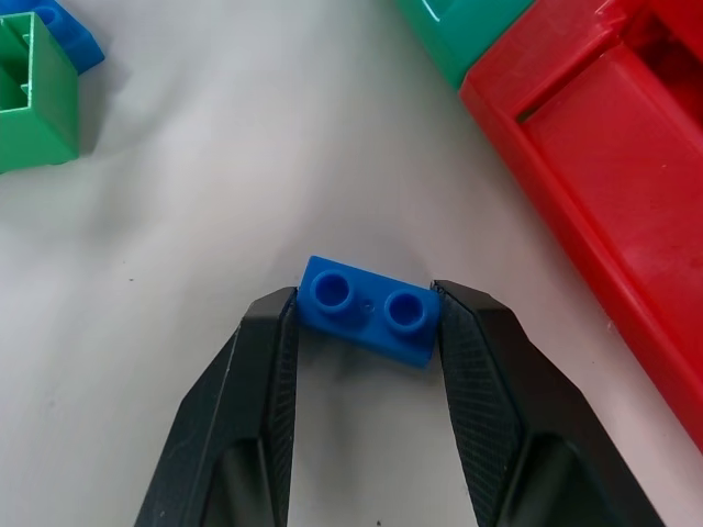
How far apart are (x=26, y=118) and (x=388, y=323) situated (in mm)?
96

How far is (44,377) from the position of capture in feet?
0.350

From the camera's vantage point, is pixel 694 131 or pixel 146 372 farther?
pixel 146 372

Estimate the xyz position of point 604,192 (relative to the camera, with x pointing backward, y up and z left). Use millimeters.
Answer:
(-77, 12, -47)

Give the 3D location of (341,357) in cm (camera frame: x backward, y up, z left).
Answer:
(-10.4, -2.3, 0.1)

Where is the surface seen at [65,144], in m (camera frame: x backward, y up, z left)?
(-0.113, 0.031, 0.074)

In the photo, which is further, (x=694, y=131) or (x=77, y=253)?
(x=77, y=253)

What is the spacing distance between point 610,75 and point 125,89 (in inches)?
4.93

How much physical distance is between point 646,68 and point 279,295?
0.078 metres

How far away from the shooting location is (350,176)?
0.123 meters

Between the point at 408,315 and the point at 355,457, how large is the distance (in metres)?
0.033

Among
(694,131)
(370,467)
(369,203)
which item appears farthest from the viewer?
(369,203)

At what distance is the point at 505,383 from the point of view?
62mm

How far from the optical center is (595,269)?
0.081 metres

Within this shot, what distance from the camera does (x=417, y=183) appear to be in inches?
4.77

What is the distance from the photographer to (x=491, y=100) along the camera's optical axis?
0.088 meters

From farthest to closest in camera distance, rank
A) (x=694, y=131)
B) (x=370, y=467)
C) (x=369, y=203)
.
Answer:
(x=369, y=203) > (x=370, y=467) > (x=694, y=131)

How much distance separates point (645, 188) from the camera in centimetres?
7.4

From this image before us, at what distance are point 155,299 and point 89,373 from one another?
2.4cm

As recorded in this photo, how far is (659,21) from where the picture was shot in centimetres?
7.6

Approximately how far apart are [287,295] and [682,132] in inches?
2.93

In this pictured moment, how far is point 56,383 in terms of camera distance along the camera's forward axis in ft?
0.348
